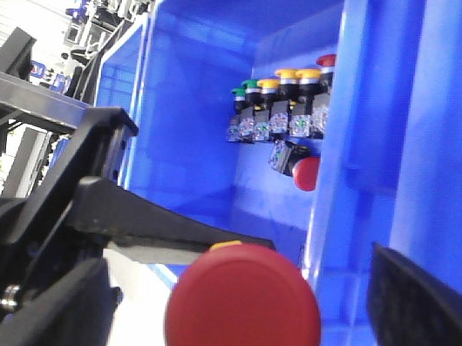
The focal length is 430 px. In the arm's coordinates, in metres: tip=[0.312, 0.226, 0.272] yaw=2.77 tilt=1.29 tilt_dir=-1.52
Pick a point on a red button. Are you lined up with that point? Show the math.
Red button: at (244, 321)
Spot straight below the gripper: (241, 285)
Offset right in the picture ≈ 0.007 m
Offset up in the picture ≈ -0.012 m
Picture right, in the arm's axes = (cos(yaw), sin(yaw)) = (cos(2.77), sin(2.77)) = (-0.932, 0.363)
Picture up, in the arm's axes = (-sin(yaw), cos(yaw)) = (-0.363, -0.932)
Move = offset right · picture right + offset up · picture up = 0.007 · (-0.932, 0.363) + (-0.012) · (-0.363, -0.932) = (-0.002, 0.014) m
Target = tip + move = (0.312, 0.226) + (-0.002, 0.014) = (0.310, 0.240) m
Distance to move = √((-0.002)² + 0.014²) = 0.014 m
Lined up (within 0.02 m)? 0.014 < 0.02, so yes
